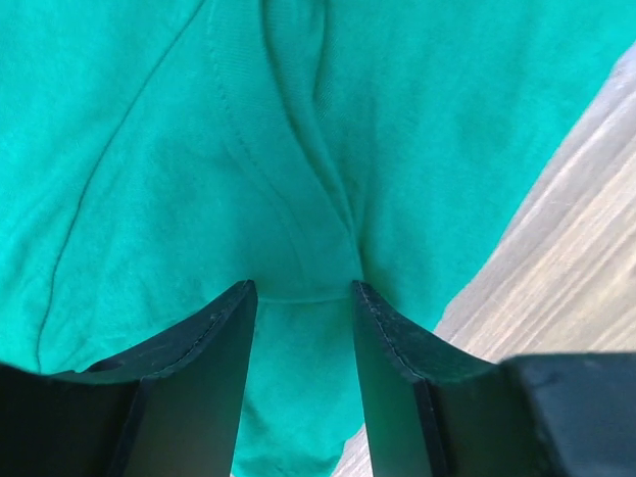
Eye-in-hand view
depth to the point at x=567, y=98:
129 mm
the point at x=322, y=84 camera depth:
129 mm
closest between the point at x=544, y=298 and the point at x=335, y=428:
the point at x=544, y=298
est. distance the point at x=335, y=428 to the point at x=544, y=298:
111 mm
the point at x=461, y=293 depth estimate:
165 mm
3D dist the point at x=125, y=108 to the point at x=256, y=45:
52 mm
